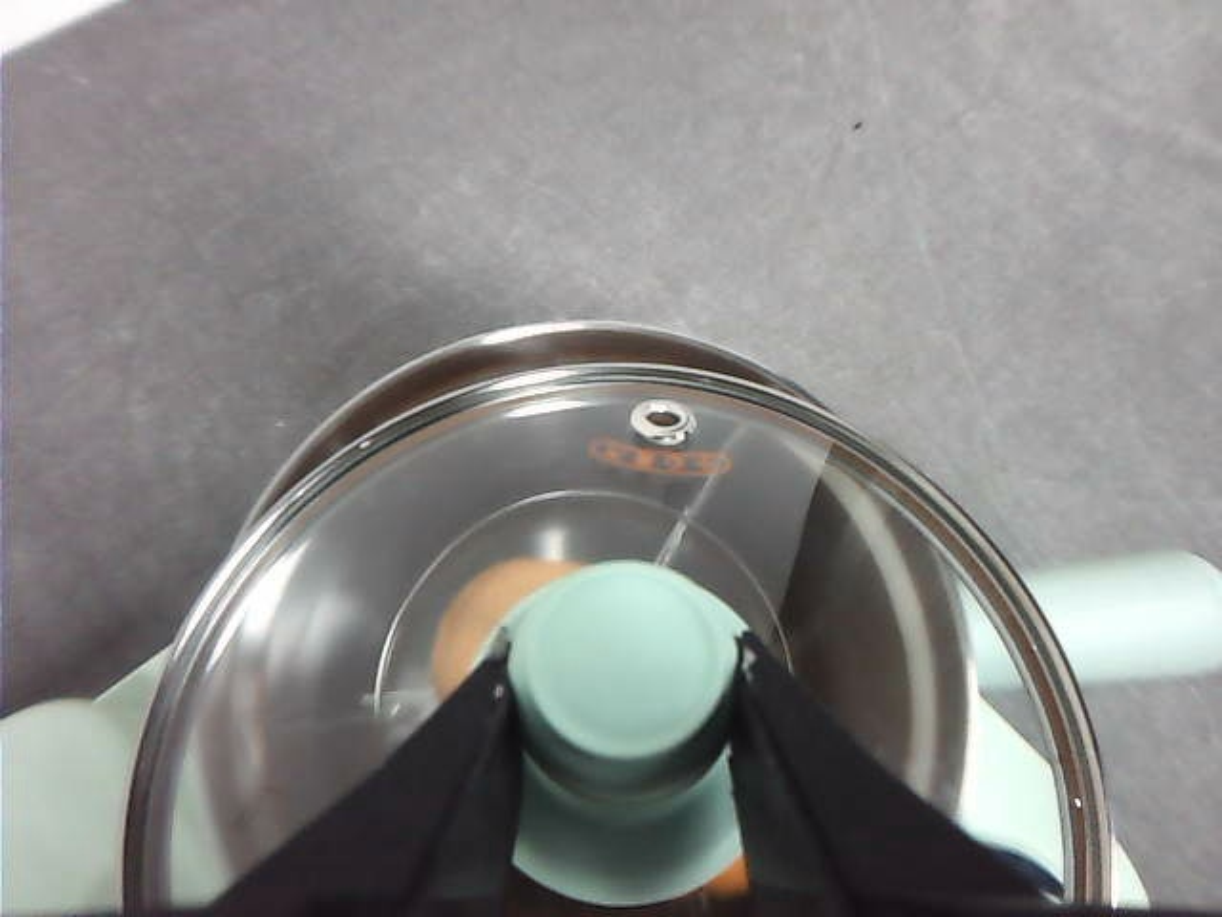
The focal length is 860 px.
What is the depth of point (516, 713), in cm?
11.0
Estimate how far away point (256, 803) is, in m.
0.147
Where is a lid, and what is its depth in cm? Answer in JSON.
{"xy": [493, 507], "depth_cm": 17.8}
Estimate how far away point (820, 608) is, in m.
0.182
